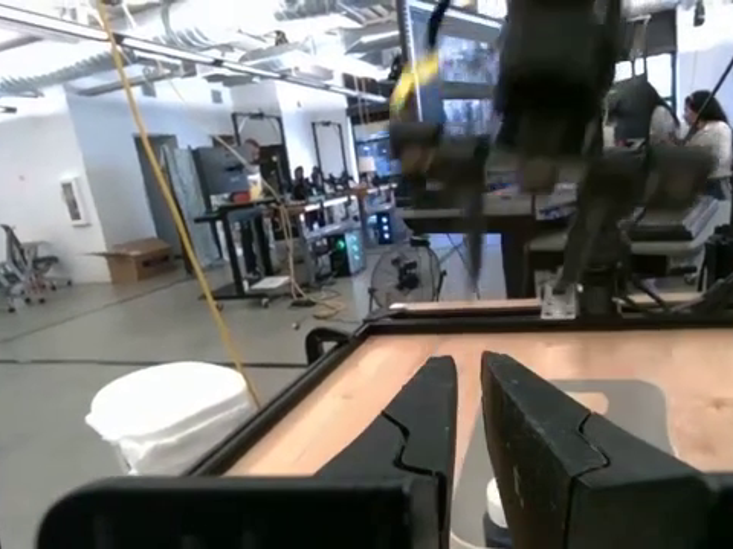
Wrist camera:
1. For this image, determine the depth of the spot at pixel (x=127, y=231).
Close to 231 in.
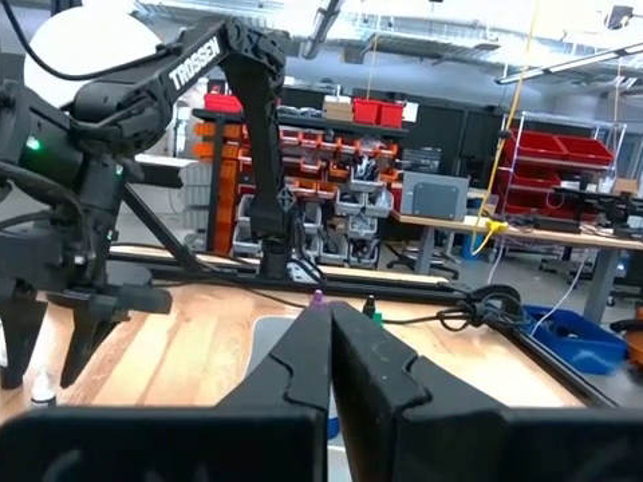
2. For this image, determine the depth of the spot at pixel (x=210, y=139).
Close to 99 in.
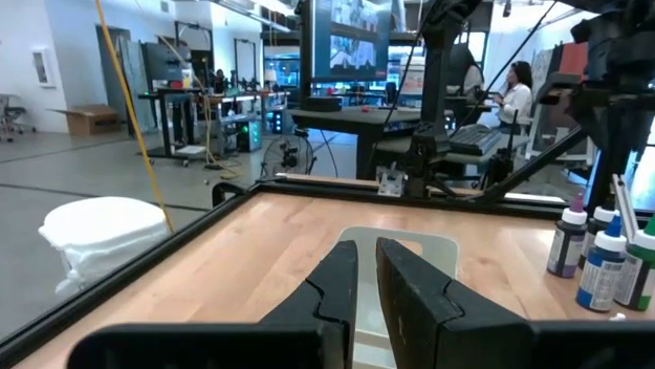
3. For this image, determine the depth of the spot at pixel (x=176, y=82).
Close to 153 in.
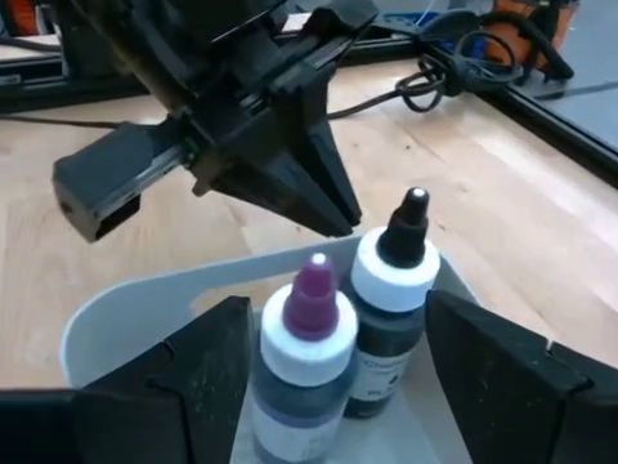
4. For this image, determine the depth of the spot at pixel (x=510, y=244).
Close to 11 in.
